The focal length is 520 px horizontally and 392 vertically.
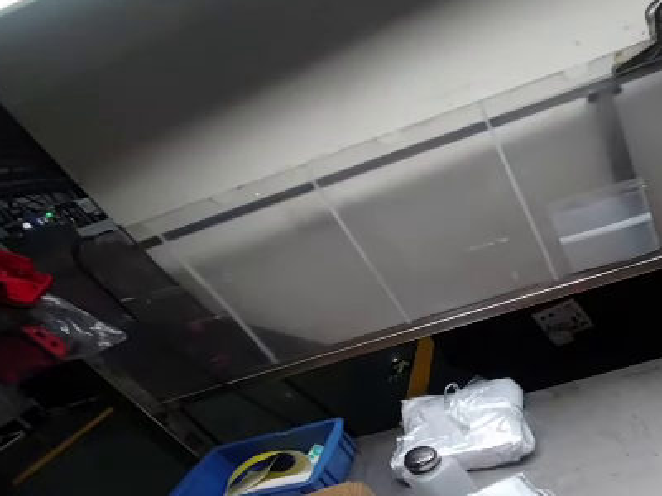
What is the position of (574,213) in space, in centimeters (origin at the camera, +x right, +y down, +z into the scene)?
(29.6, -6.4, 63.1)

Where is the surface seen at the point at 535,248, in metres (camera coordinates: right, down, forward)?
(0.259, -0.007, 0.659)

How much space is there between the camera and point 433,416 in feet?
2.208

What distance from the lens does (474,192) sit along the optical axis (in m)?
0.654

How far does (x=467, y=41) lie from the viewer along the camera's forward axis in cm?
63.8

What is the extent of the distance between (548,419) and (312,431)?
14.60 inches

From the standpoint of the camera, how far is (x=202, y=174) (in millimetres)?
728

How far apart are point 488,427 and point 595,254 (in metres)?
0.330

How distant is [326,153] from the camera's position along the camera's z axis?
671 mm

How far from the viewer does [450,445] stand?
0.585 m

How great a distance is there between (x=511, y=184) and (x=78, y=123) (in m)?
0.513

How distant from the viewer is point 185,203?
28.98 inches

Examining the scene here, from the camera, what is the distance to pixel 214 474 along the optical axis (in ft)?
2.587

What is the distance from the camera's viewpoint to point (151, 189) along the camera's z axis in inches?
29.57

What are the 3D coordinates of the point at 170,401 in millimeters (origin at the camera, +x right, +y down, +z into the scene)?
(-248, 314, 847)
